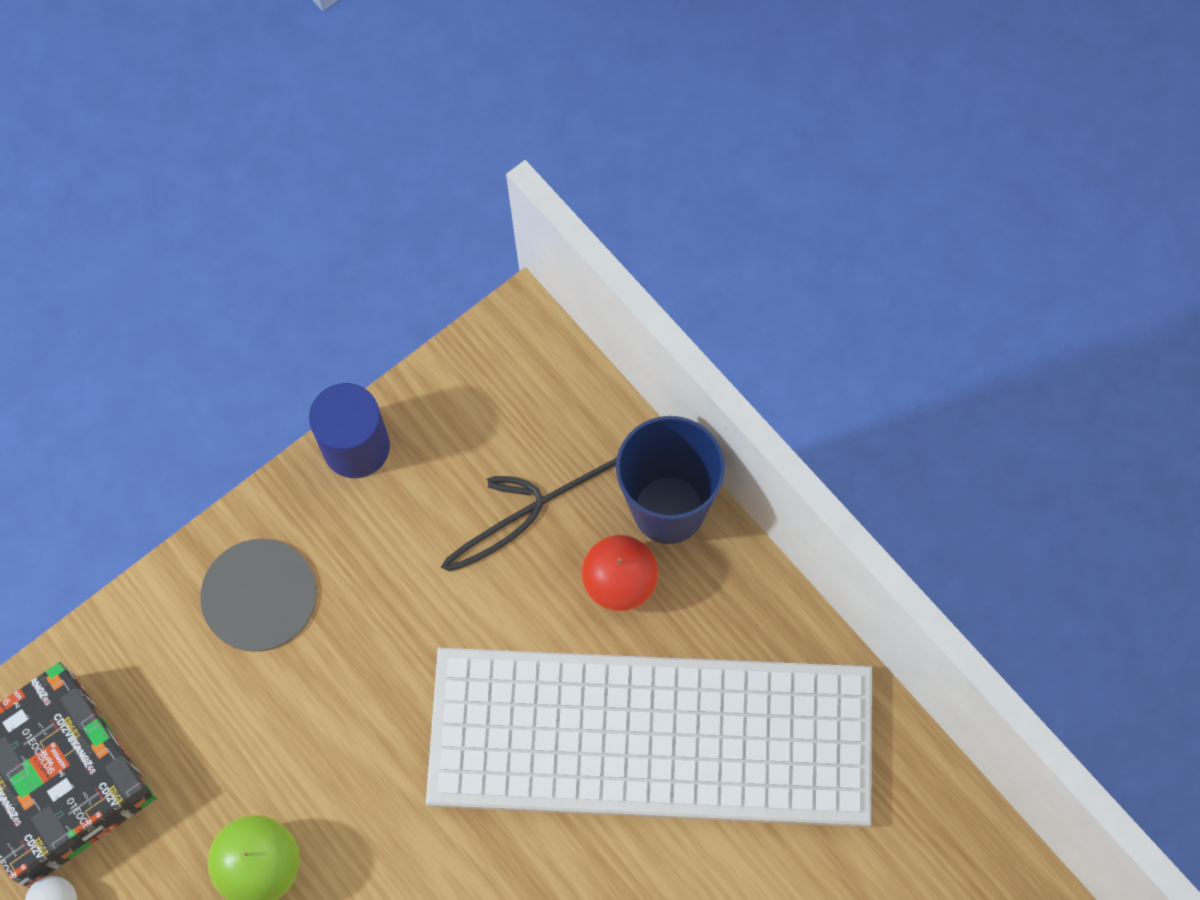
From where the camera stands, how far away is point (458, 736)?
168.3cm

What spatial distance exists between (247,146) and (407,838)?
4.645 ft

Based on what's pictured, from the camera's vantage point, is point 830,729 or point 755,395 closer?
point 830,729

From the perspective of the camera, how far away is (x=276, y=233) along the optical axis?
2.796 meters

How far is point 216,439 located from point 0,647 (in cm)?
37.7

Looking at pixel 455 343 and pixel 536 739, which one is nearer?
pixel 536 739

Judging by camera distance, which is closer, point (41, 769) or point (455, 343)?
point (41, 769)

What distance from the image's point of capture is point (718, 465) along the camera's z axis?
166.8 centimetres

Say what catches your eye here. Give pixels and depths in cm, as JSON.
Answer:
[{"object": "box", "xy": [59, 776], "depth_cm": 164.4}, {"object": "cylinder", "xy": [349, 430], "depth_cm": 171.0}]

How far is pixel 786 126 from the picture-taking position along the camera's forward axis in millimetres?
2834

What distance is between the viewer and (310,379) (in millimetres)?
2724

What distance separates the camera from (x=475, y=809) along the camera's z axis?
1680 mm

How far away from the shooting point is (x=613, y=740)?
1680 millimetres

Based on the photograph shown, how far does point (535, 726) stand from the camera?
66.45 inches

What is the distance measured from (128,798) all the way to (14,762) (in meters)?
0.097

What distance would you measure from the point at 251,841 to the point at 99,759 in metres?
0.145

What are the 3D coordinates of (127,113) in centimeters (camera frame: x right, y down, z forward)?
(-65.3, -46.5, 286.2)

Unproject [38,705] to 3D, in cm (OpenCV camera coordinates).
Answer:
(-45.1, 20.5, 166.4)
